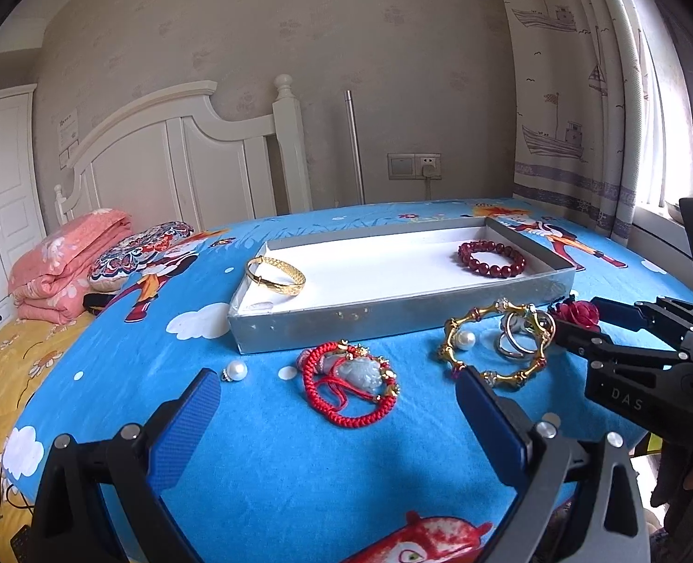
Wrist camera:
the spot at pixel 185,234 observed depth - 71.7 cm
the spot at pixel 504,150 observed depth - 78.9 cm
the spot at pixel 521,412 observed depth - 7.2 cm
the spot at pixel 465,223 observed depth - 34.4 cm
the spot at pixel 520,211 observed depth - 50.6 cm
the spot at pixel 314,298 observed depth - 25.6 cm
